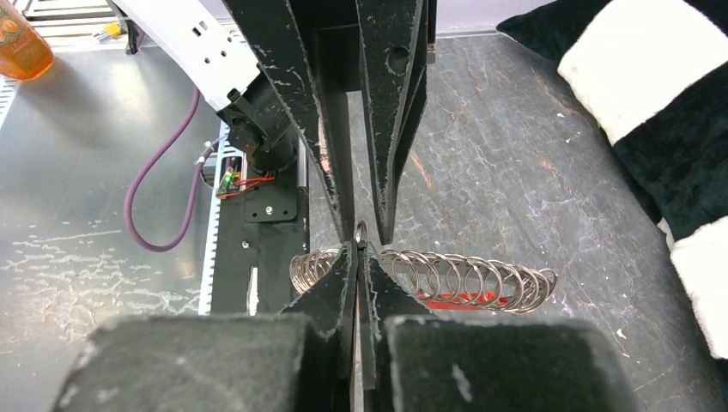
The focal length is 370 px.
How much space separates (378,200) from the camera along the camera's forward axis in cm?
15.3

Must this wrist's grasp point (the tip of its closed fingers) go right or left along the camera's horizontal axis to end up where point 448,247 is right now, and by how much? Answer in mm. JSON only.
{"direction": "right", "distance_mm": 110}

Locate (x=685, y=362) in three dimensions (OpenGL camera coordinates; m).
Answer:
(0.352, -0.169, -0.401)

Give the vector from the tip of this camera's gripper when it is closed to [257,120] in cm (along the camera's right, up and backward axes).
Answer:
(-10.8, 10.8, -24.0)

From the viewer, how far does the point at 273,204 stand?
484mm

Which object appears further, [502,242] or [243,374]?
[502,242]

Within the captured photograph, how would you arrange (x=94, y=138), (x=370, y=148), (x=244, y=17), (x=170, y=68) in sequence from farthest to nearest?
(x=170, y=68) > (x=94, y=138) > (x=370, y=148) > (x=244, y=17)

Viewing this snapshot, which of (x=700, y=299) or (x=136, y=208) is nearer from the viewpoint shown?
(x=700, y=299)

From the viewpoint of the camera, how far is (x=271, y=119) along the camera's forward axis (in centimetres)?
40.1

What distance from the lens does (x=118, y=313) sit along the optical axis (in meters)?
0.432

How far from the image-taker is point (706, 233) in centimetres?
38.8

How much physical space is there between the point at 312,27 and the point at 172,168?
46.7 centimetres

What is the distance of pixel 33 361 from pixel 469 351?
21.89 inches

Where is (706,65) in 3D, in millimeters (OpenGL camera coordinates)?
(367, 151, -393)

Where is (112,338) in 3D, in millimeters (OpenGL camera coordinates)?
(-22, -12, -32)

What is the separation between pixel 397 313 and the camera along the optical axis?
79 millimetres

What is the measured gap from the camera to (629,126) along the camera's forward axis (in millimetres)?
455

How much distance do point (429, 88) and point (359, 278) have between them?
0.532 meters

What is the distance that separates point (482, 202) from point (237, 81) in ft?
1.093

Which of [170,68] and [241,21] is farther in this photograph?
[170,68]

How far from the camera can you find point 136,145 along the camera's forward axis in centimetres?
54.0

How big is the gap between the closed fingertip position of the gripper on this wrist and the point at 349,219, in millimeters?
18

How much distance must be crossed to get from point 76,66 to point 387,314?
2.513 ft

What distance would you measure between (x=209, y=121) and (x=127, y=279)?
25.0cm

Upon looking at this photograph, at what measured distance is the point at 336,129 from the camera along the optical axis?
151 mm

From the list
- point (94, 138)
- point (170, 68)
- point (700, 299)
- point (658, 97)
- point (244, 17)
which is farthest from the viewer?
point (170, 68)

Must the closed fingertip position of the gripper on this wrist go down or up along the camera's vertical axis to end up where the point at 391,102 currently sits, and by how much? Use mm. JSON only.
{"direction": "up", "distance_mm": 54}
